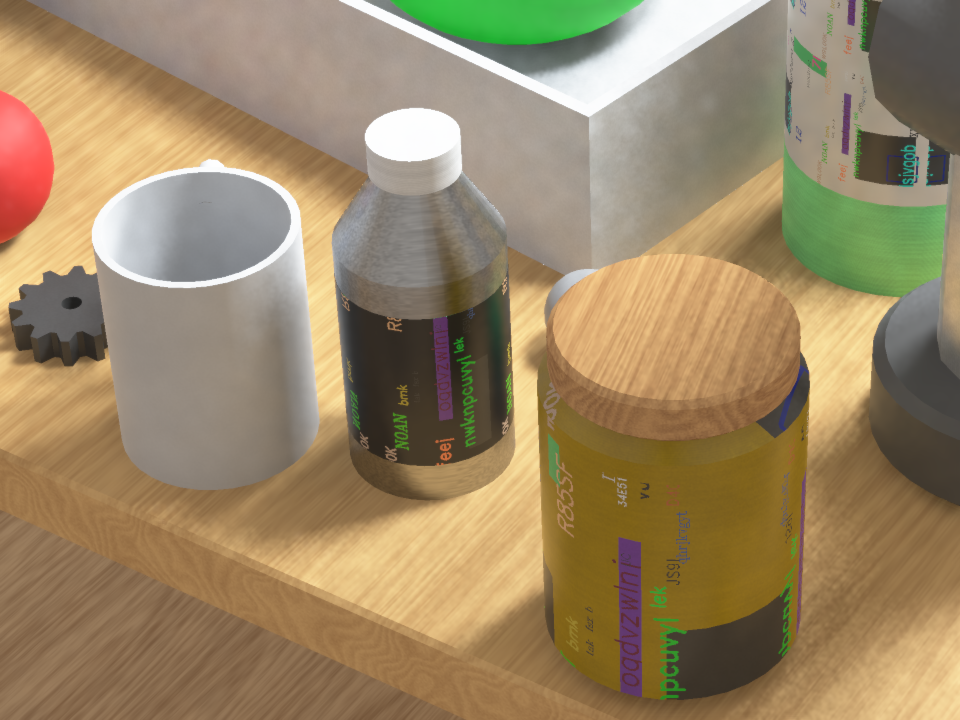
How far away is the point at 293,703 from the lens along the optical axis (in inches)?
83.59

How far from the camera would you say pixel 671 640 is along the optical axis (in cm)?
86.3

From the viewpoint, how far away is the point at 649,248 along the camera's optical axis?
107.2 centimetres

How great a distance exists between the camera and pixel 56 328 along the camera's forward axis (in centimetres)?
103.0

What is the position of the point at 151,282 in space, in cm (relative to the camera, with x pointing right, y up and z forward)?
(-10.5, 2.5, 92.5)

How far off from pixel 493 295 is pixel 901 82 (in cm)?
14.6

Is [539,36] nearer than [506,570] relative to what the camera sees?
No

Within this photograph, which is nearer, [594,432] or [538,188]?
[594,432]

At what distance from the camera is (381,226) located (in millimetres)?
912

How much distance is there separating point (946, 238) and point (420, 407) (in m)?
0.179

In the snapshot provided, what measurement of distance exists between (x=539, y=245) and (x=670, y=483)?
0.253 m

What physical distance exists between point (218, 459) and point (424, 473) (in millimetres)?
70

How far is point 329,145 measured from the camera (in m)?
1.128

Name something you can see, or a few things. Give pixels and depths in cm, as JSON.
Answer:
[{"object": "jar", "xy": [673, 475], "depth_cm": 82.3}, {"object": "bottle", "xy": [424, 316], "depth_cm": 91.8}]

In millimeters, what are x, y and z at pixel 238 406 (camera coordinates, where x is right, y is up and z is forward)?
(-80, -15, 954)

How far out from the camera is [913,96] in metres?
0.896

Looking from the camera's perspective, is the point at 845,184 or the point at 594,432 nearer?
the point at 594,432

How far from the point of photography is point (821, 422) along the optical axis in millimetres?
989
